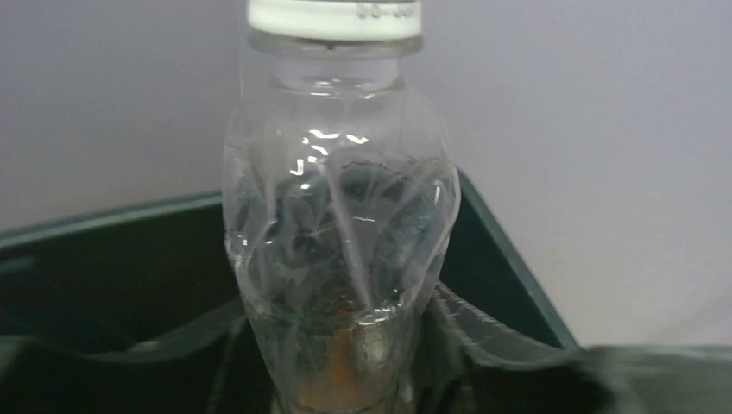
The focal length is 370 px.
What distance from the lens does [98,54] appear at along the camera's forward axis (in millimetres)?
295

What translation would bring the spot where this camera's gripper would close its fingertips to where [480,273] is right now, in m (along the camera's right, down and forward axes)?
(0.082, 0.019, 0.105)

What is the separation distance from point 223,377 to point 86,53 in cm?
32.9

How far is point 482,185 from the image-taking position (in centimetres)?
44.0

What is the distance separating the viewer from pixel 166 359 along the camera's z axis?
0.06m

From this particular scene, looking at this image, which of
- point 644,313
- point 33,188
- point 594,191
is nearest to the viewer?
point 33,188

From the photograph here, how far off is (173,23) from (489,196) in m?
0.38

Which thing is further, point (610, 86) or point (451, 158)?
point (451, 158)

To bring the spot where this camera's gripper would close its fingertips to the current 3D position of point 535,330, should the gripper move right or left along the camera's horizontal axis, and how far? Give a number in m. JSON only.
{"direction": "right", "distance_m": 0.104}

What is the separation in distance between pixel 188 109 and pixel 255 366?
0.40 meters

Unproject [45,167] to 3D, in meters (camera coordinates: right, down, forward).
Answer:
(-0.262, -0.034, 0.295)

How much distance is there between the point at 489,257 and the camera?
0.24 m

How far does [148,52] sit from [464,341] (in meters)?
0.39

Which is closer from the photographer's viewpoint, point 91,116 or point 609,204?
point 91,116

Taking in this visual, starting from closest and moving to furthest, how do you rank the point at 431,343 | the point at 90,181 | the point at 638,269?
the point at 431,343 → the point at 90,181 → the point at 638,269

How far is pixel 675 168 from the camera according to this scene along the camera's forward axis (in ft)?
1.10

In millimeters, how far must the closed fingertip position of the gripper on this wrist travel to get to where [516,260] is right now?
127

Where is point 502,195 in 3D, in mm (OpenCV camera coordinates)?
(154, -18, 437)

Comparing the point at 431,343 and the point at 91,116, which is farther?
the point at 91,116

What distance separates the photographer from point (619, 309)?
48.0 centimetres

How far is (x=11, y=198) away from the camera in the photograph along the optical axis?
0.28 metres

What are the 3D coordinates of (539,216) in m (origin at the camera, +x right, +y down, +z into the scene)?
(0.197, 0.008, 0.435)

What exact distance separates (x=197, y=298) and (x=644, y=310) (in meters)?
0.52

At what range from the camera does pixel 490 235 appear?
240 mm

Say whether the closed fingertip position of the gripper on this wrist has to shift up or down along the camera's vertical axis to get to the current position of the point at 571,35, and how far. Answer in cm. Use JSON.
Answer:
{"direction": "up", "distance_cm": 16.9}

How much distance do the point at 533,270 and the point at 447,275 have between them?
10.35 inches

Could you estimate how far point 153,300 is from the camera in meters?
0.26
